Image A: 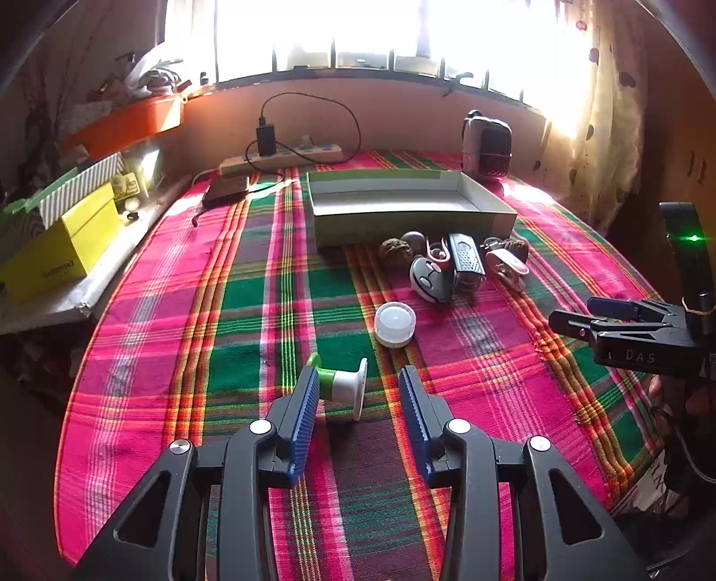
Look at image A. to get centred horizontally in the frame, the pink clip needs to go left.
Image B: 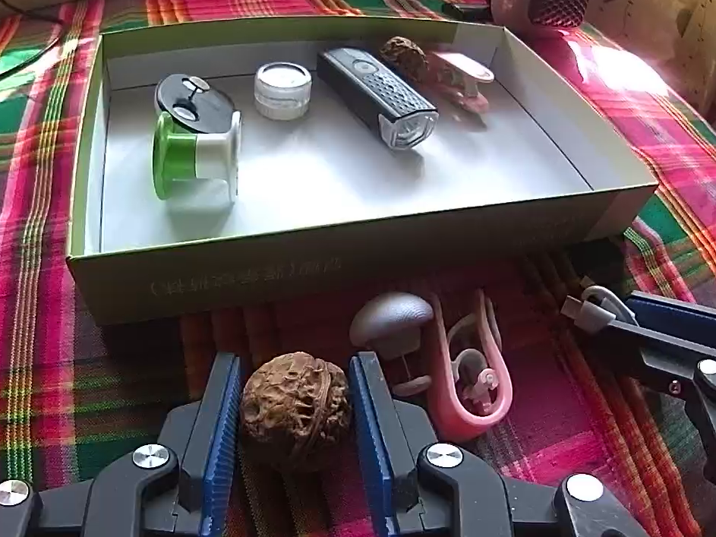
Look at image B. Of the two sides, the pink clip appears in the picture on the right.
